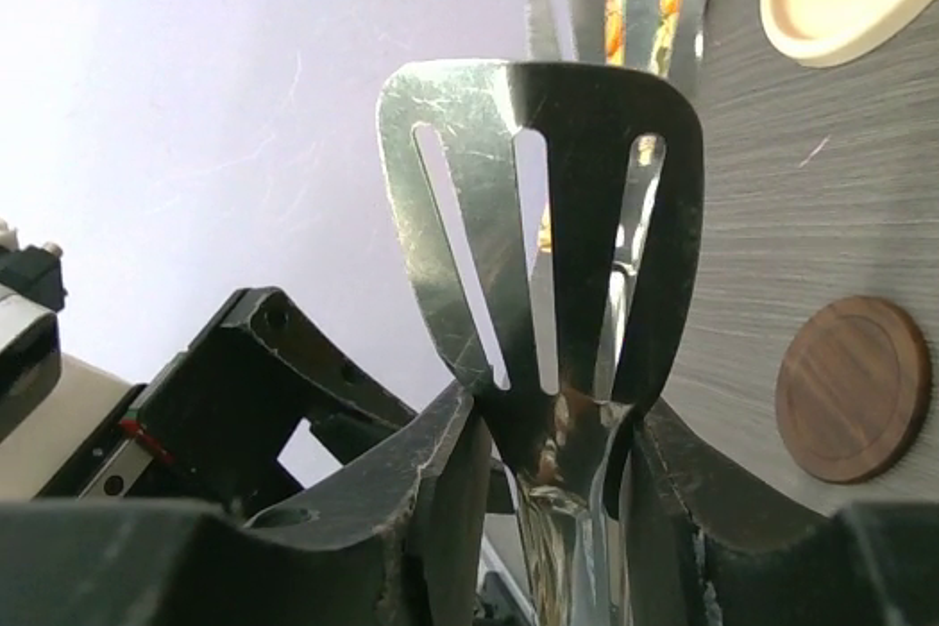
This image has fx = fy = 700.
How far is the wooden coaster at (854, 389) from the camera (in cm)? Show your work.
True size ≈ 8.7 cm
Edge pixels: (854, 297), (854, 482)
Size in pixels = 482 - 297 = 185 px
Depth = focal length * true size / size in pixels = 700 * 8.7 / 185 = 32.9 cm
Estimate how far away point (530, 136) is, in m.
0.10
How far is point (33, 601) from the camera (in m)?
0.03
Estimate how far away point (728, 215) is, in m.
0.46
